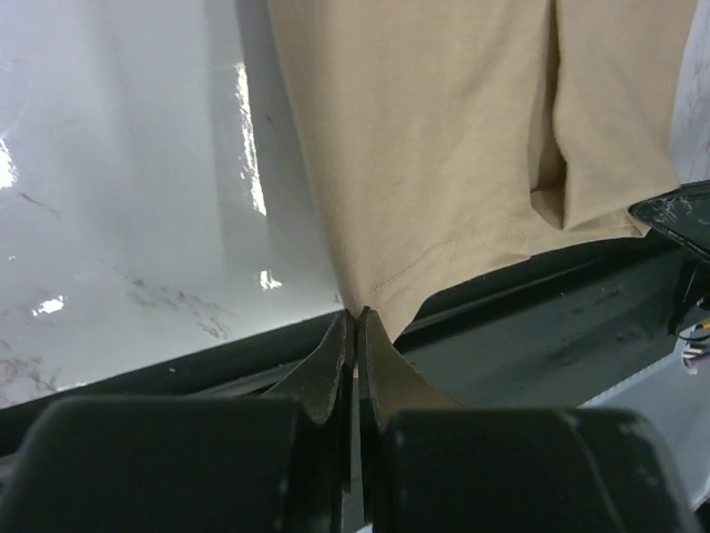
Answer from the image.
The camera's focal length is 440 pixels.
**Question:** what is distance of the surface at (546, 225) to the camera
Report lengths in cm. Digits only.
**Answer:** 20.7

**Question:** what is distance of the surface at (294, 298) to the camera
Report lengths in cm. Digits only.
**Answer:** 17.3

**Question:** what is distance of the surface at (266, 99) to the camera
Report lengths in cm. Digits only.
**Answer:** 13.8

